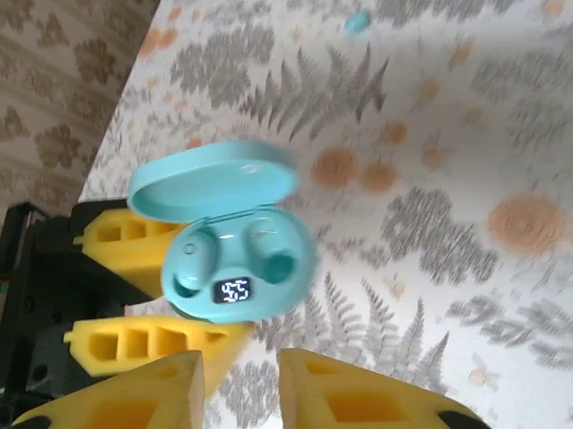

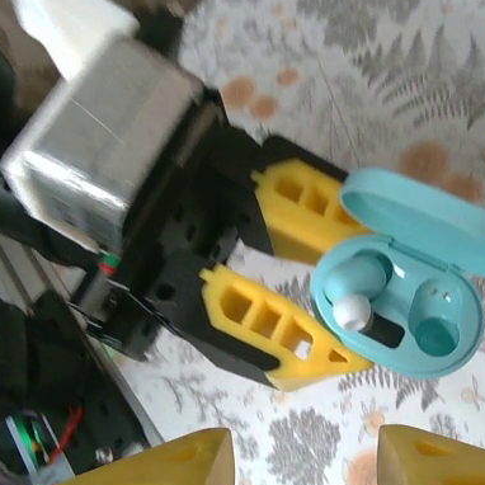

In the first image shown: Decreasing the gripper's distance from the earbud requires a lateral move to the left.
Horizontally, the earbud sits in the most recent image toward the right.
